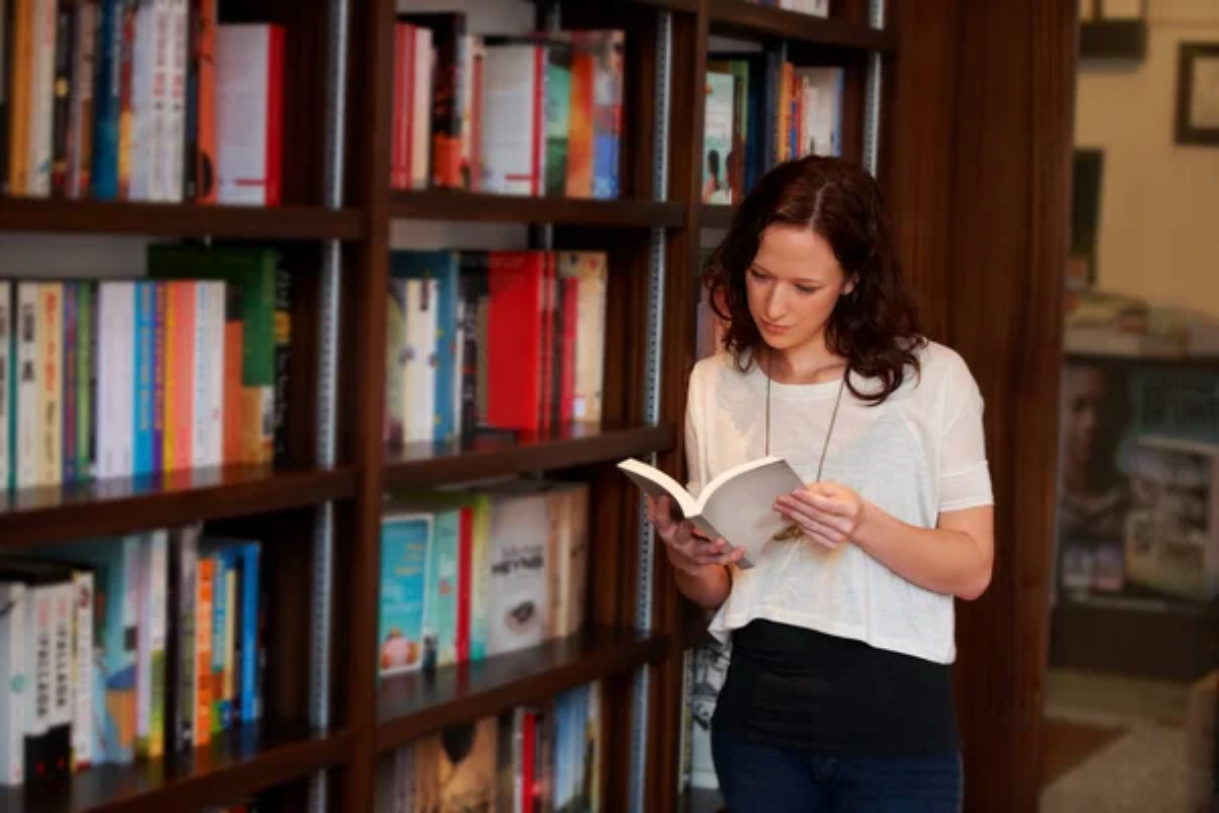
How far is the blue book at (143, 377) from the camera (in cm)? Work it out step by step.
Edges: (144, 280), (143, 475)
Actual span ≈ 24.2 cm
Span in the image = √((144 − 143)² + (475 − 280)²) = 195 px
Focal length ≈ 1850 px
Distance from the camera = focal length × actual span / span in the image = 1850 × 24.2 / 195 = 229.6 cm
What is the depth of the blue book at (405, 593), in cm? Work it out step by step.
Edges: (407, 513), (403, 672)
Actual span ≈ 23.7 cm
Span in the image = √((407 − 403)² + (672 − 513)²) = 159 px
Distance from the camera = focal length × actual span / span in the image = 1850 × 23.7 / 159 = 275.8 cm
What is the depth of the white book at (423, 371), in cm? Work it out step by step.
Edges: (422, 279), (419, 442)
Actual span ≈ 24.1 cm
Span in the image = √((422 − 419)² + (442 − 279)²) = 163 px
Distance from the camera = focal length × actual span / span in the image = 1850 × 24.1 / 163 = 273.5 cm
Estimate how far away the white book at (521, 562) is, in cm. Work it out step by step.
Edges: (519, 492), (517, 650)
Actual span ≈ 25.4 cm
Span in the image = √((519 − 517)² + (650 − 492)²) = 158 px
Distance from the camera = focal length × actual span / span in the image = 1850 × 25.4 / 158 = 297.4 cm
